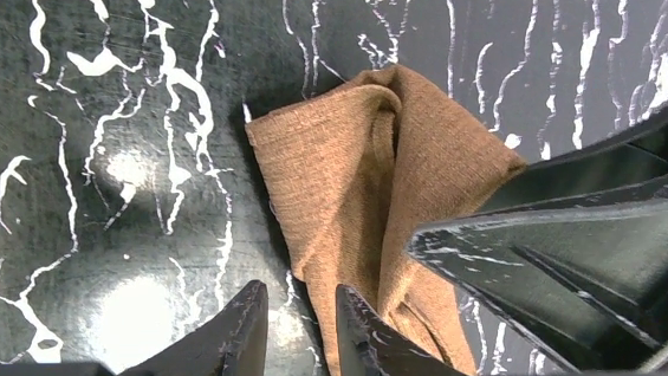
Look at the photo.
Suppose you drive the end effector forward by 200 mm. Would you still come up short of the olive-brown soft cloth napkin at [381, 156]? no
How far left or right of the fingertips is the olive-brown soft cloth napkin at [381, 156], in millimetres? right by 34 mm
